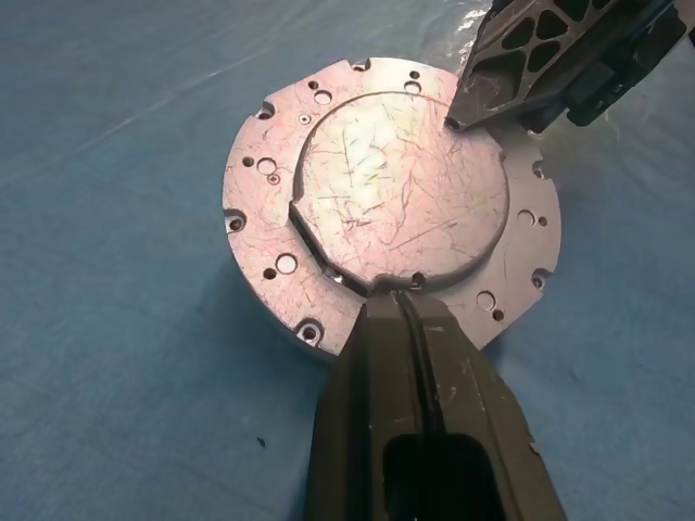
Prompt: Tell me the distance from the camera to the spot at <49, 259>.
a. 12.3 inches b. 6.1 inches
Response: b.

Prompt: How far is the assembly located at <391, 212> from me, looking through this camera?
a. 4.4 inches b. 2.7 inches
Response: a.

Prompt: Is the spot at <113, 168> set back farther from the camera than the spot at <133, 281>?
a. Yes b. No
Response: a.

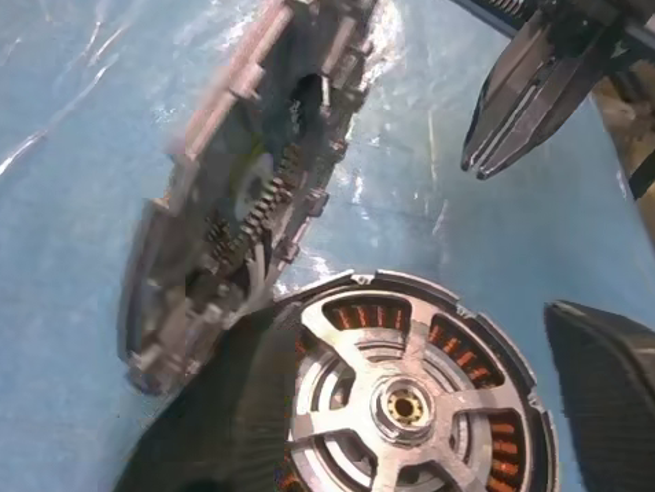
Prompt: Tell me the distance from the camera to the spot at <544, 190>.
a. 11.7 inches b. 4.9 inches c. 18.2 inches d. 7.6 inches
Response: a.

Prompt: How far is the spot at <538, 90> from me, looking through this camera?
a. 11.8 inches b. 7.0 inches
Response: b.

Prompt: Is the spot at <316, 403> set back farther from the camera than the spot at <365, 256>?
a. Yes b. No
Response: b.

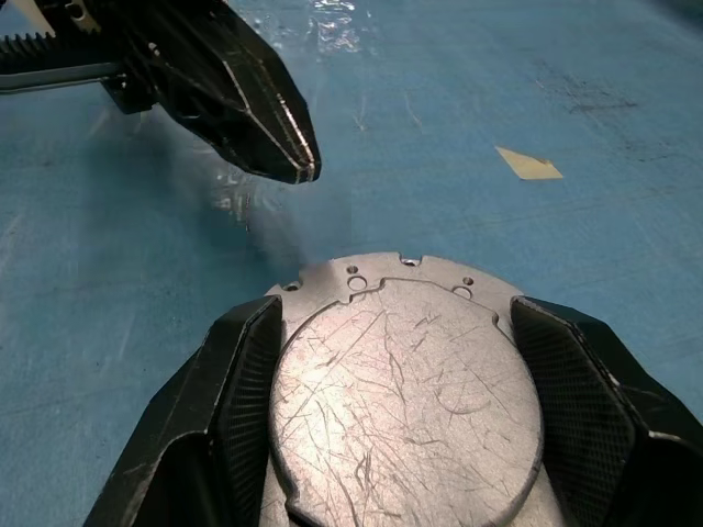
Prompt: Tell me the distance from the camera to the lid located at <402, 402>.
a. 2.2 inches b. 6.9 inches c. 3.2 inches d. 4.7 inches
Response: c.

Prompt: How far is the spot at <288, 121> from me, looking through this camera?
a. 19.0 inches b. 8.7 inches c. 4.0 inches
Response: c.

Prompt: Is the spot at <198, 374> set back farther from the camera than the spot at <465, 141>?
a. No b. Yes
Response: a.

